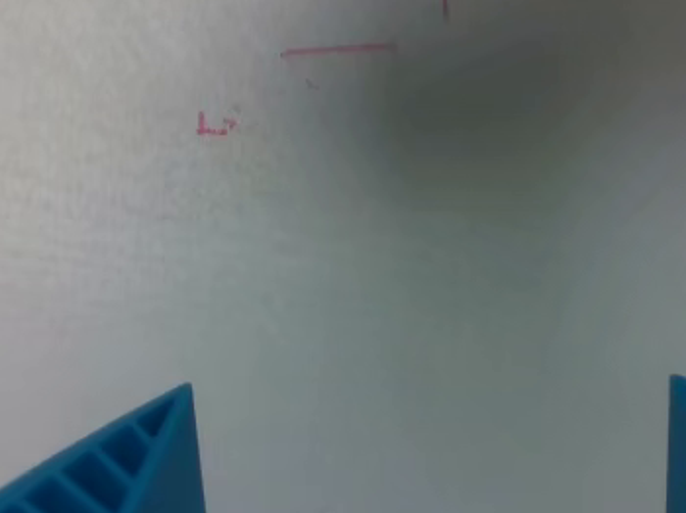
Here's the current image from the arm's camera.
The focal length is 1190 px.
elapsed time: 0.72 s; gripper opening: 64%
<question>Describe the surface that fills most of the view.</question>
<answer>A plain, pale grey surface</answer>
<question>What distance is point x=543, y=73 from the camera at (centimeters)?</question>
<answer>39</answer>
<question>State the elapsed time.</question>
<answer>The elapsed time is 0.72 s.</answer>
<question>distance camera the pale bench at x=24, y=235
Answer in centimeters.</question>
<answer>42</answer>
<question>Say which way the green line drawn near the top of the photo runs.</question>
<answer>The line is red, not green; it runs roughly horizontally.</answer>
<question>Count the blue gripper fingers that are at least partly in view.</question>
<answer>There are two blue gripper fingers partly in view.</answer>
